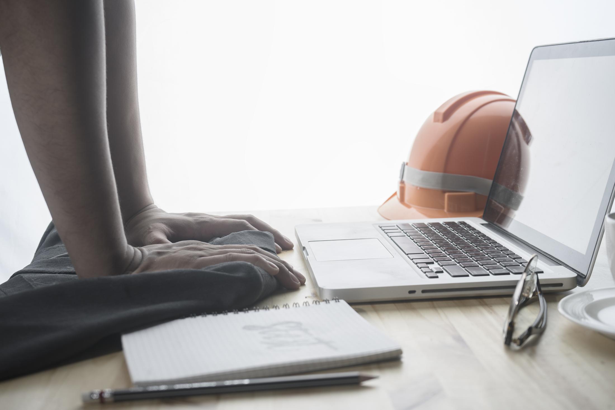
Which is farther out, the laptop keyboard seen at x=453, y=249 or the pencil seen at x=224, y=386?
Answer: laptop keyboard
Which is farther out, the spiral notebook seen at x=254, y=345 or the orange hard hat seen at x=453, y=158?
Answer: orange hard hat
In the real world, how wide is the pencil seen at x=224, y=386? I need it in millimeters. Number only.
Answer: 6
What's the end-to-end length of the pencil seen at x=224, y=386? I need it in millimeters. Number only.
Answer: 189
How much distance separates the camera from the eyeglasses seen at x=521, y=301? I need it in millimeters. Number only.
Answer: 550
Could you tell me how far apart the eyeglasses seen at x=521, y=301 and the orange hard hat seen at x=453, y=158 really are? I need it in millimeters. Number only.
Answer: 354
